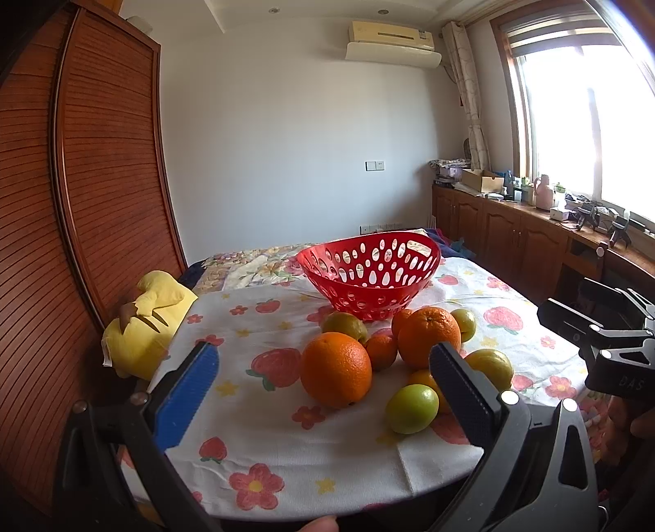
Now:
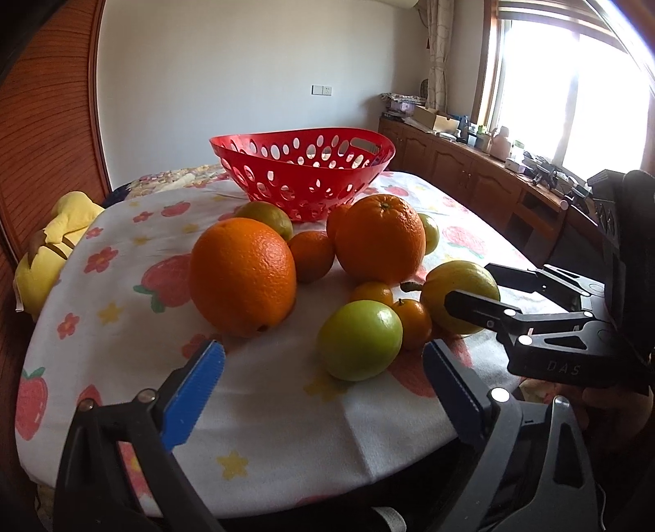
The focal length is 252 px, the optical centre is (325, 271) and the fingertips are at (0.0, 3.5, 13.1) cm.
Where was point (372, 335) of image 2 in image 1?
[418, 406]
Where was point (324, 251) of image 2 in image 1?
[390, 349]
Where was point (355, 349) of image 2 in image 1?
[408, 414]
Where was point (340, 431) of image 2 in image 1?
[396, 465]
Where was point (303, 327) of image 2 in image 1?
[376, 401]
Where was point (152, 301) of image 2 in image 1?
[264, 382]
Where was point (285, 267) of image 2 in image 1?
[366, 366]
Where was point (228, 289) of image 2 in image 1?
[332, 382]
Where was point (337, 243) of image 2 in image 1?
[399, 342]
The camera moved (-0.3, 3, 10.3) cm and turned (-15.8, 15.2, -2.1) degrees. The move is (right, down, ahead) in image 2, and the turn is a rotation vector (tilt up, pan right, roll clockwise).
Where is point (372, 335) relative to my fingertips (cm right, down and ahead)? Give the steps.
In image 1: (418, 406)
Lens distortion: too large to triangulate
Depth ≈ 14.0 cm
Right of the camera ≈ 2.7 cm
Down from the camera ≈ 3.7 cm
From the fingertips = (right, down, depth) − fingertips = (2.7, 3.7, 14.0) − (0.0, 3.5, 13.1) = (2.7, 0.2, 0.9) cm
Between the fingers? maybe
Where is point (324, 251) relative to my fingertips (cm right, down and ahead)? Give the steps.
In image 1: (390, 349)
Lens distortion: too large to triangulate
Depth ≈ 21.5 cm
Right of the camera = (x − centre x) × depth / focal length = (324 − 325) × 21.5 / 252 = -0.1 cm
Down from the camera = (y − centre y) × depth / focal length = (251 − 271) × 21.5 / 252 = -1.7 cm
From the fingertips = (right, down, depth) − fingertips = (-0.1, -1.7, 21.5) − (0.0, 3.5, 13.1) = (-0.1, -5.2, 8.4) cm
Between the fingers? no
